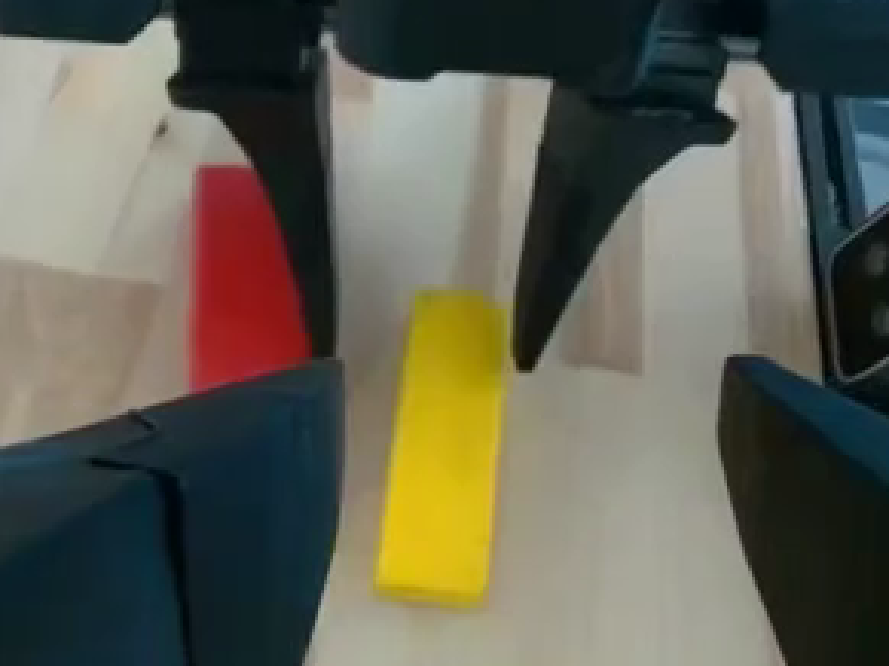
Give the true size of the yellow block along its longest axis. 0.077m
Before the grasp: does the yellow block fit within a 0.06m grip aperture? yep
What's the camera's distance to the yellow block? 0.227m
